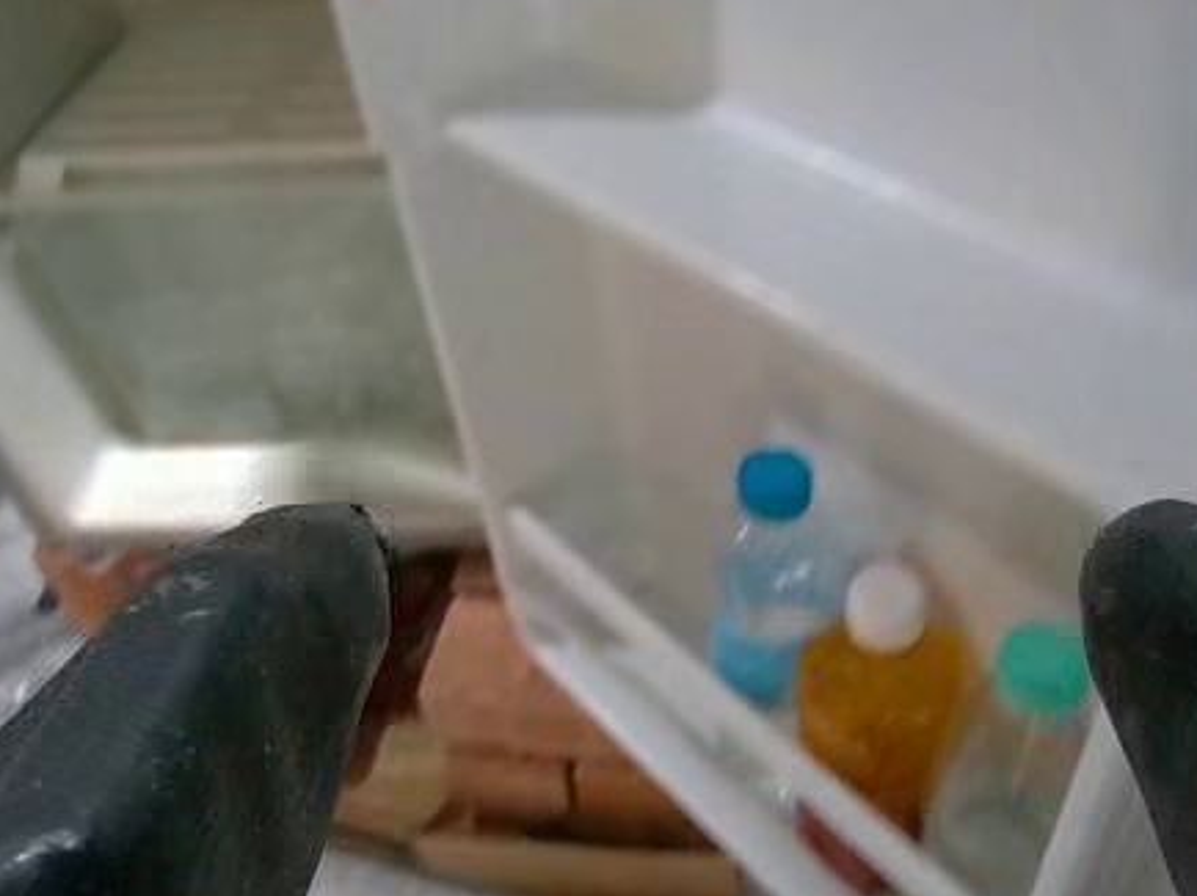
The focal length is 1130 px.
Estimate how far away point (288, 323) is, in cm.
82.6
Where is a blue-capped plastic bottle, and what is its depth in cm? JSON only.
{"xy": [784, 566], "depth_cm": 46.6}
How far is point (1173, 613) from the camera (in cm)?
8.8
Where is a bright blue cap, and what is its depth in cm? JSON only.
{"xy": [773, 475], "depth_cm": 44.5}
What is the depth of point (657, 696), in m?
0.602
